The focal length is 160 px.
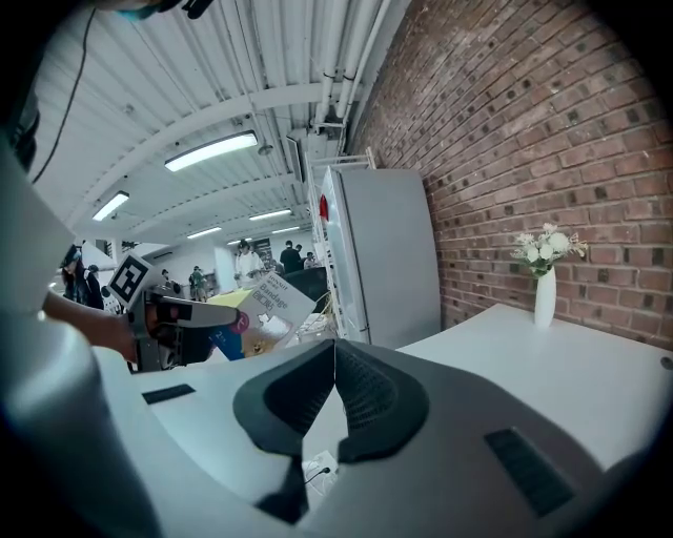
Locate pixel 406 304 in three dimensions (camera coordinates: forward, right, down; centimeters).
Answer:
(81.6, 37.8, 21.6)

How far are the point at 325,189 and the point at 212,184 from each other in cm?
319.8

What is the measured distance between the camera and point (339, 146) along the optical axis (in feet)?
6.177

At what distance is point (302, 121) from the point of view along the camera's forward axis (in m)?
1.683

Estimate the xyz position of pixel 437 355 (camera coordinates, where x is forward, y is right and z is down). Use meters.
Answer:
(0.390, 0.300, 0.271)

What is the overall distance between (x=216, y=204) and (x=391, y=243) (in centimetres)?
404.3

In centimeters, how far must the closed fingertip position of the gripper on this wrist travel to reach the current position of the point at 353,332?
90.6

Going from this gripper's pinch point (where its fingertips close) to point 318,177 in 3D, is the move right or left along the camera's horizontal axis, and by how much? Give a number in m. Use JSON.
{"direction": "left", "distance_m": 0.176}

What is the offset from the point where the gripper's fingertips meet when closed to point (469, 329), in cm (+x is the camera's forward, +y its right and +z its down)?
(34.5, 48.2, 17.9)

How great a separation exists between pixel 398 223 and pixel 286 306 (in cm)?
74.3

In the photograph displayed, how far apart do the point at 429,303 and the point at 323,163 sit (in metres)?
1.406

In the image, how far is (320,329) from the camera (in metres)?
1.309

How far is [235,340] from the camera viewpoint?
178 mm

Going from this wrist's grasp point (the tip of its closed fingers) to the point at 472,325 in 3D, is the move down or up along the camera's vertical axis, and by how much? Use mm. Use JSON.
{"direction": "down", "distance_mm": 173}

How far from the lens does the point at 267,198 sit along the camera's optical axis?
357.2 centimetres

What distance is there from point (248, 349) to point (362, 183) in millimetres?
800

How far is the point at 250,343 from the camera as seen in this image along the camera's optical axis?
0.181 meters

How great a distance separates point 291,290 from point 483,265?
843 mm

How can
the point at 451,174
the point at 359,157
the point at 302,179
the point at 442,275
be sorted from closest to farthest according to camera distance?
1. the point at 451,174
2. the point at 442,275
3. the point at 359,157
4. the point at 302,179

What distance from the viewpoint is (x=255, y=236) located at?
394.8 centimetres

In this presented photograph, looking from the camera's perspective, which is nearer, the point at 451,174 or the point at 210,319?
the point at 210,319

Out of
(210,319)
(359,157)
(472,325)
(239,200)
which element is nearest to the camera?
(210,319)

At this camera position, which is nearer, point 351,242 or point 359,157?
point 351,242

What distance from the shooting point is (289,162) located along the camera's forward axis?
2627 millimetres

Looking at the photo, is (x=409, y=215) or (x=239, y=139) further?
(x=239, y=139)

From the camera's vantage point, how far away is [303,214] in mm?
4062

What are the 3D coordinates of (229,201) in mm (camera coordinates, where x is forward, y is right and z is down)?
(3255, -2576, -1529)
